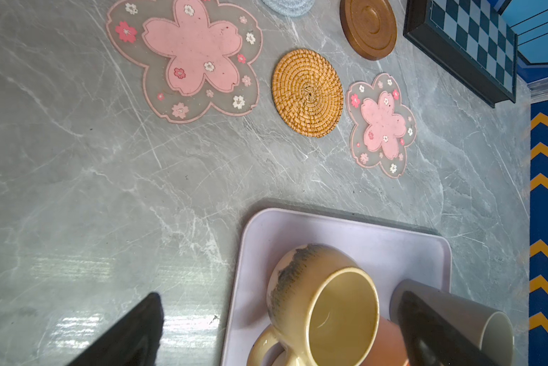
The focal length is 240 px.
the beige cup near (321,315) distance along gripper axis: 99 millimetres.
lateral move to align with the beige cup near (321,315): 41 millimetres to the right.
